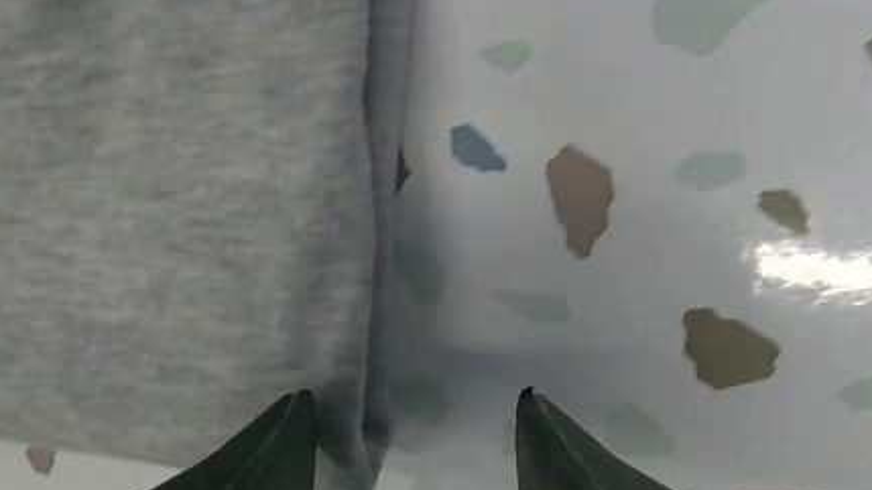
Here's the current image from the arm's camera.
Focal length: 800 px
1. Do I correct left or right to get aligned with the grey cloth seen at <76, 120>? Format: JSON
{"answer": "left"}
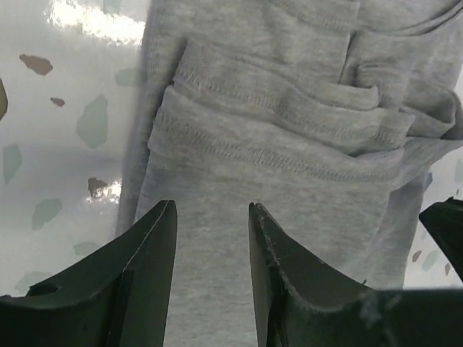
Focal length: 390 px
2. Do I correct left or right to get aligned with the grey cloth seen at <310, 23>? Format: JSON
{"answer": "right"}
